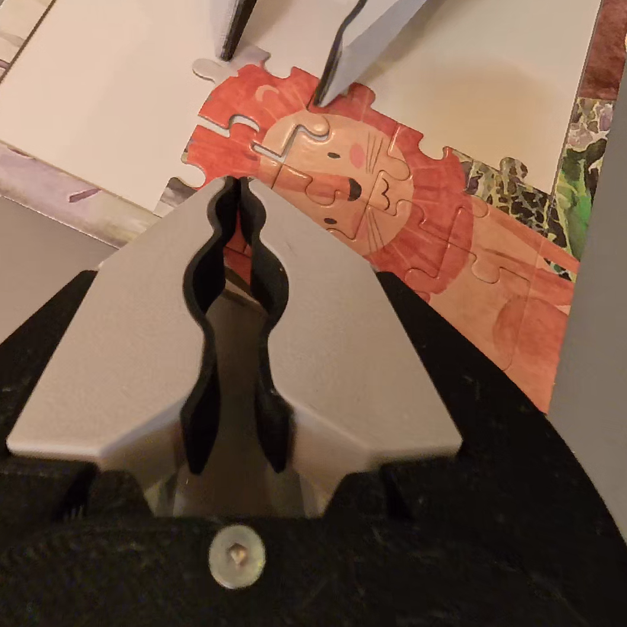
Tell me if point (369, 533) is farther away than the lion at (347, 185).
No.
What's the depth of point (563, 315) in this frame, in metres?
Approx. 0.180m.
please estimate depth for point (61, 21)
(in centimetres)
Approx. 13.5cm.
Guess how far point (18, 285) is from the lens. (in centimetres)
Approx. 12.8cm.
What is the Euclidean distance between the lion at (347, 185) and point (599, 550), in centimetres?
Approx. 12.0cm.
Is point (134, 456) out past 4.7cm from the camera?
Yes.
